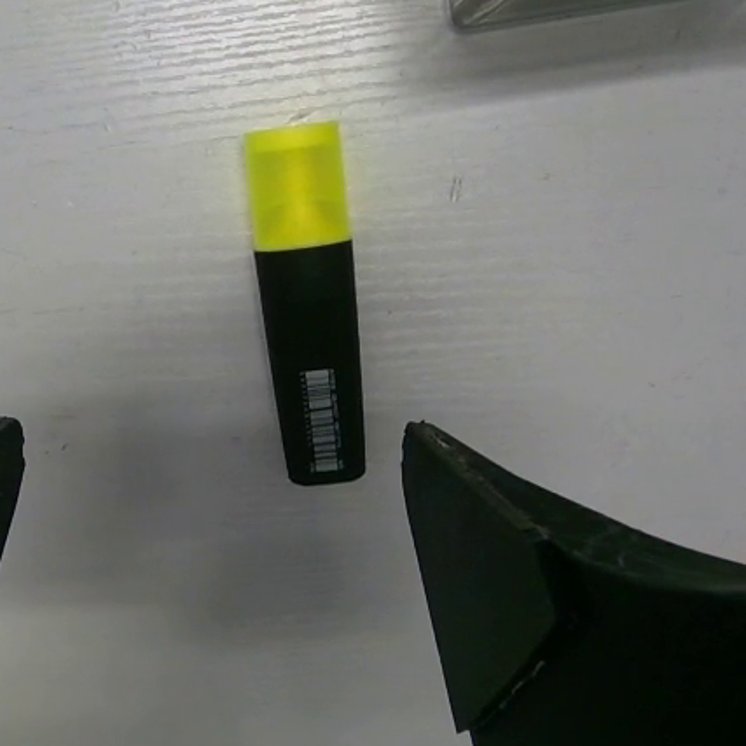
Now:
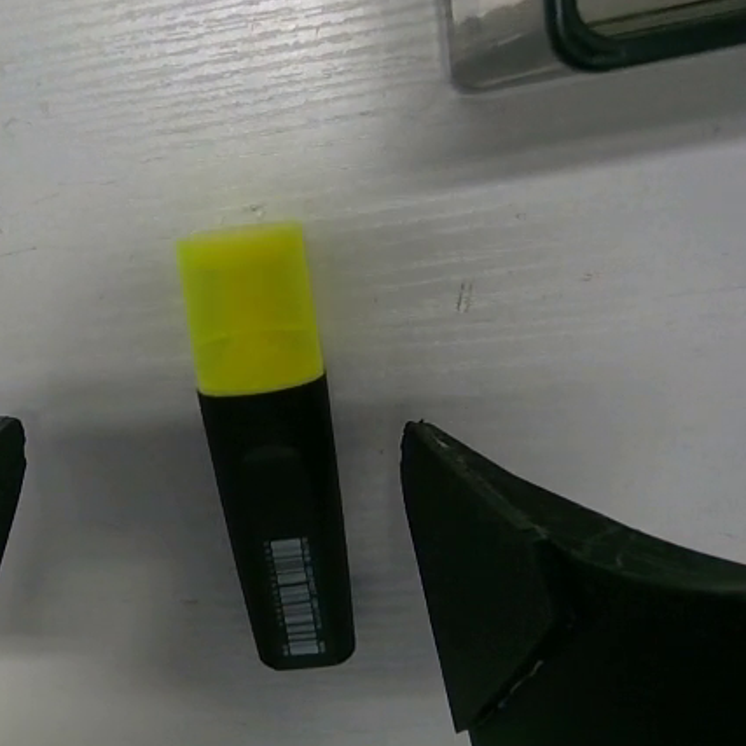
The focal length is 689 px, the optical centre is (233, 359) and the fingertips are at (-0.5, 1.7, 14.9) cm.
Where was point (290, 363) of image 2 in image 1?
[327, 226]
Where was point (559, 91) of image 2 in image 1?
[528, 34]
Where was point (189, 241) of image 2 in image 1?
[255, 133]
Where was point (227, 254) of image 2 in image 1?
[285, 140]
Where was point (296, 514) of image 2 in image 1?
[326, 347]
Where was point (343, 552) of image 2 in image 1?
[359, 392]
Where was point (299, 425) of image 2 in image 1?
[331, 274]
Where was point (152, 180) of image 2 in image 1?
[225, 94]
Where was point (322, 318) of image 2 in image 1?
[350, 200]
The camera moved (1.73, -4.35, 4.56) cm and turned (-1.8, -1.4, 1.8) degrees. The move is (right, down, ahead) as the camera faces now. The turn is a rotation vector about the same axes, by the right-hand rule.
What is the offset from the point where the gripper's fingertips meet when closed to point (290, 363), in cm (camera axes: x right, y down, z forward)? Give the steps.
Match in image 1: (327, 226)
Lens distortion: small
Corrected for the turn = (327, 226) rotated by (1.8, 1.4, -1.8) degrees = (340, 200)
Disparity in y = 200 - 363 = -163 px
Pixels from centre = 200 - 359 = -159 px
Depth = (focal length * move down - pixels from centre * move ahead) / disparity = (689 * (-4.35) - (-159) * 4.56) / (-163) = (-2997.15 - (-725.04)) / (-163) = -2272.11 / (-163) = 13.9 cm
Right of the camera = (x - centre x) * depth / focal length = (290 - 233) * 13.9 / 689 = 1.1 cm
Down from the camera = (y - centre y) * depth / focal length = (363 - 359) * 13.9 / 689 = 0.1 cm
From the fingertips = (right, down, depth) - fingertips = (1.1, 0.1, 13.9) - (-0.5, 1.7, 14.9) = (1.6, -1.6, -1.0) cm
Between the fingers? maybe
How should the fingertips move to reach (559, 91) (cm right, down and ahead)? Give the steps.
Match in image 1: (528, 34)
Lens distortion: small
Corrected for the turn = (528, 34) rotated by (1.8, 1.4, -1.8) degrees = (542, -6)
Disparity in y = -6 - 91 = -97 px
Pixels from centre = -6 - 359 = -365 px
Depth = (focal length * move down - pixels from centre * move ahead) / disparity = (689 * (-4.35) - (-365) * 4.56) / (-97) = (-2997.15 - (-1664.4)) / (-97) = -1332.75 / (-97) = 13.7 cm
Right of the camera = (x - centre x) * depth / focal length = (559 - 233) * 13.7 / 689 = 6.5 cm
Down from the camera = (y - centre y) * depth / focal length = (91 - 359) * 13.7 / 689 = -5.3 cm
From the fingertips = (right, down, depth) - fingertips = (6.5, -5.3, 13.7) - (-0.5, 1.7, 14.9) = (7.0, -7.0, -1.2) cm
Between the fingers? no
